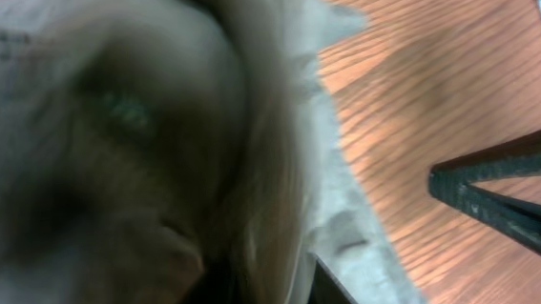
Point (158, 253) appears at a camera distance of 174 millimetres.
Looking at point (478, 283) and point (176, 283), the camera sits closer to point (176, 283).
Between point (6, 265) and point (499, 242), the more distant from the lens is point (499, 242).
